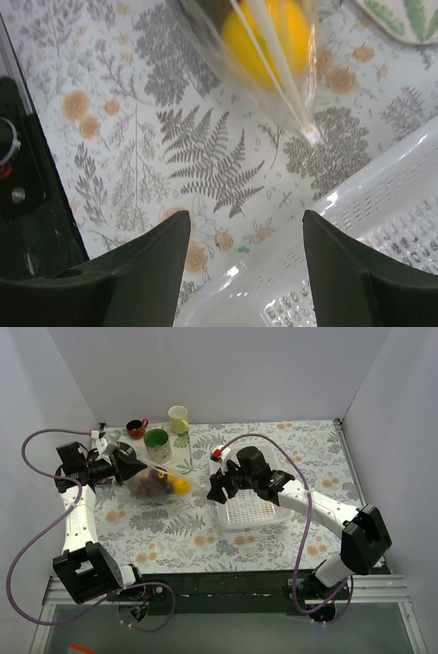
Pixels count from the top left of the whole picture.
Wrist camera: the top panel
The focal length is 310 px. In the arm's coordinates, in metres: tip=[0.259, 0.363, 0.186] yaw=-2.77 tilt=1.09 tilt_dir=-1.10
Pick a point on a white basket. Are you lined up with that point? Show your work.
White basket: pixel (411, 222)
Spot straight below the gripper: (280, 231)
Error right in the image ≈ 0.126 m
Error up in the image ≈ 0.006 m
Image right, in the arm's axes = (cos(yaw), sin(yaw)) = (cos(-2.77), sin(-2.77)) = (-0.932, -0.363)
Image up, in the arm's axes = (-sin(yaw), cos(yaw)) = (0.363, -0.932)
Move = error right × image right + error up × image up = 0.126 × (-0.932, -0.363) + 0.006 × (0.363, -0.932) = (-0.115, -0.051) m
New position = tip + move = (0.259, 0.363) + (-0.115, -0.051) = (0.144, 0.312) m
Length of the move = √((-0.115)² + (-0.051)²) = 0.126 m
Lined up (within 0.02 m)? 0.126 ≥ 0.02, so no
